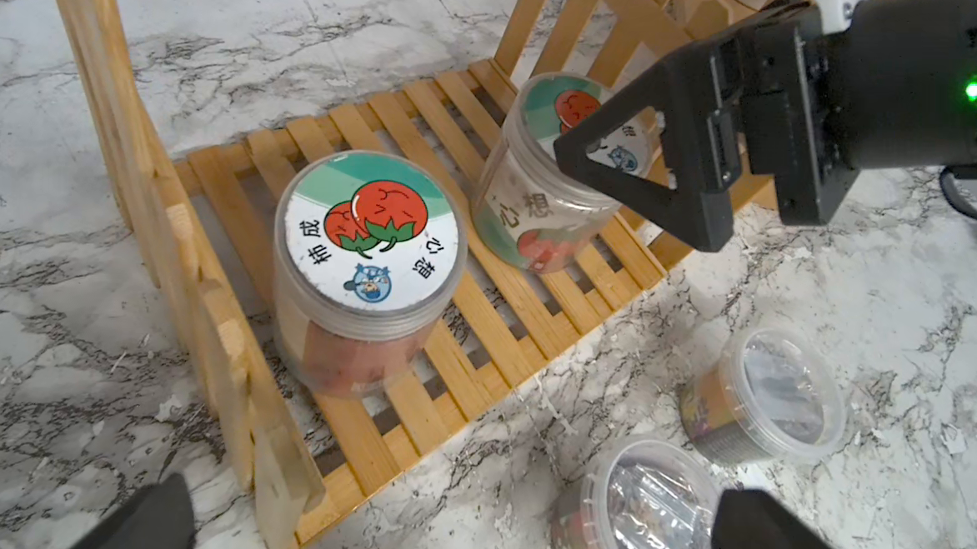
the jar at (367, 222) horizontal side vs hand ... left
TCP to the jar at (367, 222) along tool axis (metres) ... 0.15
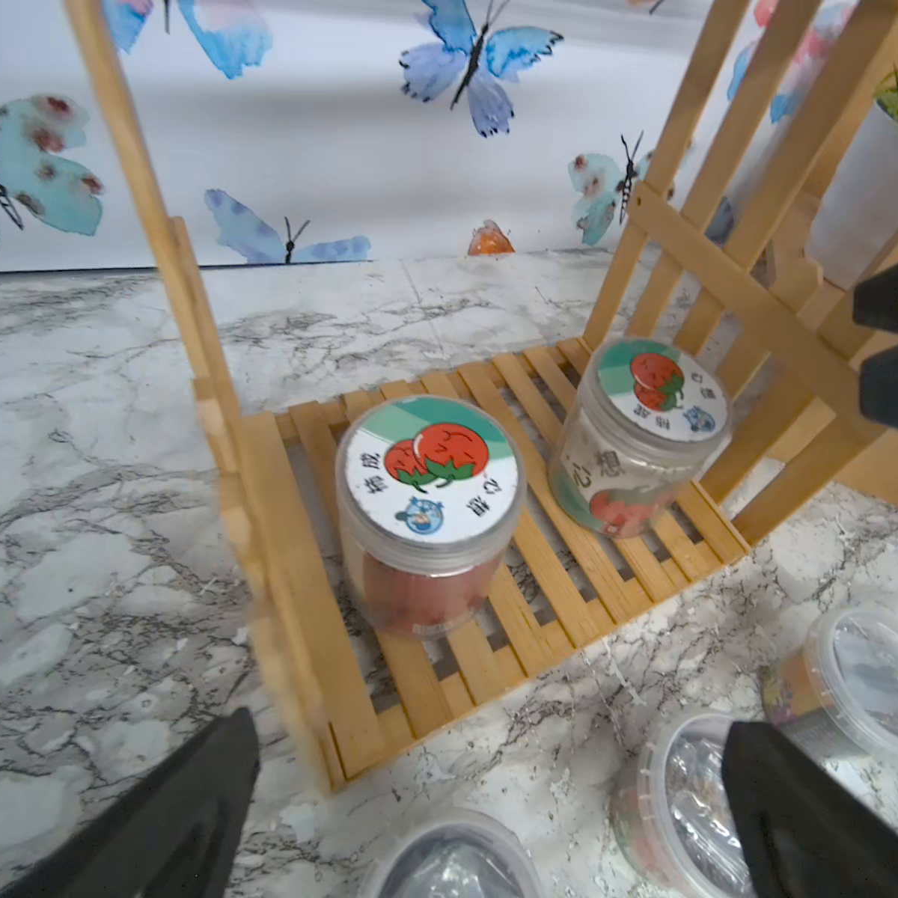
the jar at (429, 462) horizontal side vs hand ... left
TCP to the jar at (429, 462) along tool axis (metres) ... 0.13
